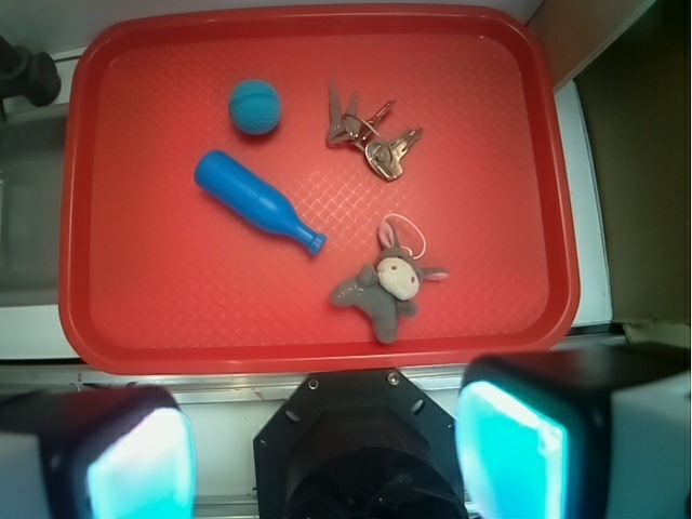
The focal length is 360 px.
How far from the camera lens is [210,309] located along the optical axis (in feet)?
0.900

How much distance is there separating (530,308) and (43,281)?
1.302 feet

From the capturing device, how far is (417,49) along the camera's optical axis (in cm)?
29.2

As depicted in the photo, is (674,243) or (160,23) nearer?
(674,243)

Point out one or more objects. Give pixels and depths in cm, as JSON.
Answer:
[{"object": "red tray", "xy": [92, 196], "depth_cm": 28.2}, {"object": "blue bottle", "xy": [254, 202], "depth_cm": 25.4}, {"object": "knitted ball", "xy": [254, 106], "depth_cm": 25.3}, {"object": "plush animal", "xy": [386, 285], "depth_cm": 23.8}]

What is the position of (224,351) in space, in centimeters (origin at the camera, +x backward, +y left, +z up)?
(-26.6, 7.8, -6.5)

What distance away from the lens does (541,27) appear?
277 millimetres

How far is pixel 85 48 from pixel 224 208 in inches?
8.30

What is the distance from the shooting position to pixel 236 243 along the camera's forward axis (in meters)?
0.279

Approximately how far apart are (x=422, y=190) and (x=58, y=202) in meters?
0.303

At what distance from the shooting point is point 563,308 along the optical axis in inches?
10.26

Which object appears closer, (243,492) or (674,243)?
(674,243)

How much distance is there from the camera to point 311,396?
0.251 meters

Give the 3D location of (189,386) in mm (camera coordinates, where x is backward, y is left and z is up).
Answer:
(-272, 108, -94)

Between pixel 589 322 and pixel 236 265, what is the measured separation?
29.0 cm

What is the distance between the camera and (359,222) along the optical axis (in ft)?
0.915

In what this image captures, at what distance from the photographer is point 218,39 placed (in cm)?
29.3

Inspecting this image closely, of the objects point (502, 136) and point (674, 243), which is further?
point (502, 136)
